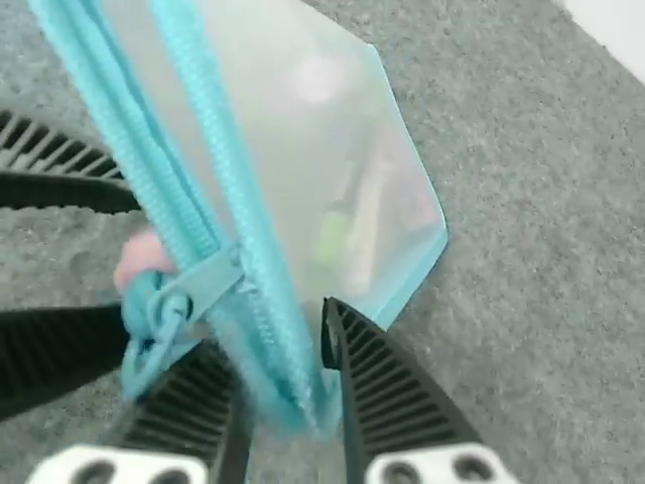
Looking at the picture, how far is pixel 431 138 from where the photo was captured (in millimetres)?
298

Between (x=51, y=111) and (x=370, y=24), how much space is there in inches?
8.31

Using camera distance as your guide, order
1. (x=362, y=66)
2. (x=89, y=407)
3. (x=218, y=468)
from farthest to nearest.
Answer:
(x=362, y=66) > (x=89, y=407) > (x=218, y=468)

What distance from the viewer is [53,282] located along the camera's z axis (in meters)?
0.223

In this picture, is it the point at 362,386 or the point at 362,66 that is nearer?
the point at 362,386

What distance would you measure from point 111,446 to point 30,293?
0.178 meters

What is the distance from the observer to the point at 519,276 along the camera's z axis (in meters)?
0.274

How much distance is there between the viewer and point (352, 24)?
1.046ft

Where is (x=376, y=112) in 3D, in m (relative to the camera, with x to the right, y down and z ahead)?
(0.027, -0.080, 0.279)

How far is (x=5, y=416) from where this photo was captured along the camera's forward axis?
0.101m

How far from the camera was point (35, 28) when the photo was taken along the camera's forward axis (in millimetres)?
268

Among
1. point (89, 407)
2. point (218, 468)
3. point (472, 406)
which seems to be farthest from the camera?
point (472, 406)

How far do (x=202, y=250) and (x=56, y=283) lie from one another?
0.158 meters

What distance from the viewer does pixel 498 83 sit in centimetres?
32.6

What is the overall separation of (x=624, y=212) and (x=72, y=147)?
0.323 m

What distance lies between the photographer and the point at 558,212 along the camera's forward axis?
0.296 m

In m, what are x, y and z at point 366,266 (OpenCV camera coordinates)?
(0.018, 0.013, 0.237)

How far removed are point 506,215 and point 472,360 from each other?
0.096m

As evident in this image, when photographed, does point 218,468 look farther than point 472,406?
No

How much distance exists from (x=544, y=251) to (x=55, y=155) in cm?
26.3

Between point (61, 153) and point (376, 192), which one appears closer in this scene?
point (61, 153)

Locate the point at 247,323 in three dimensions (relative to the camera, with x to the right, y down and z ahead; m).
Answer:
(-0.021, 0.020, 0.111)

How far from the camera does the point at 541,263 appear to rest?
28.0cm
